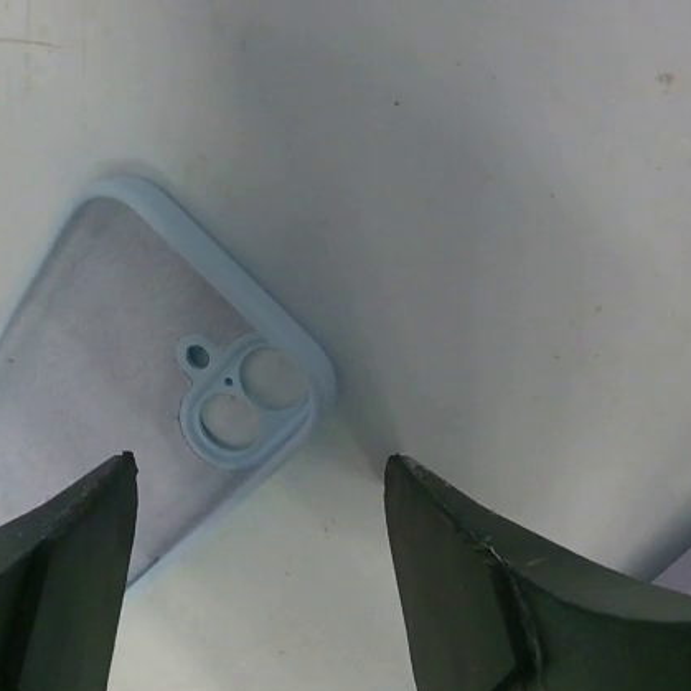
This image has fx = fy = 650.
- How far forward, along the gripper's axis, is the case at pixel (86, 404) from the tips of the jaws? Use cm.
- Around 2.8 cm forward.
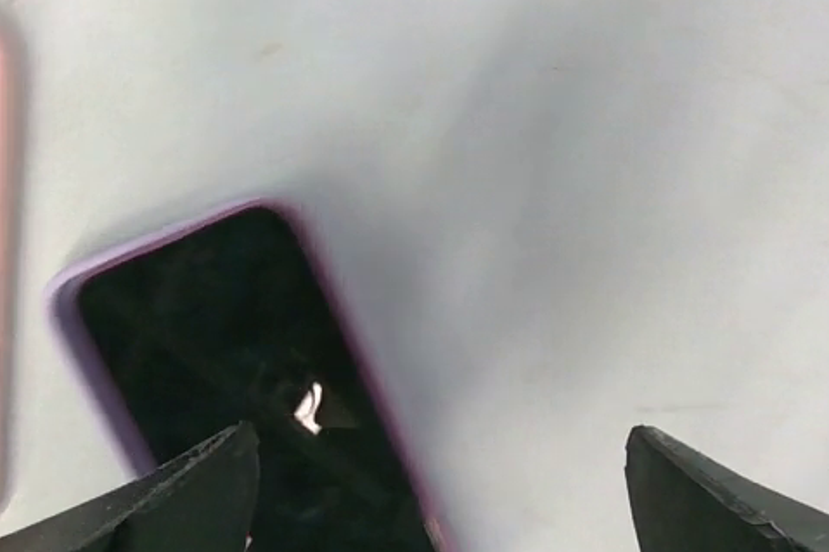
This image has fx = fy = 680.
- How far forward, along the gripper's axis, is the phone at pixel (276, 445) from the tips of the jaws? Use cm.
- Around 2.2 cm forward.
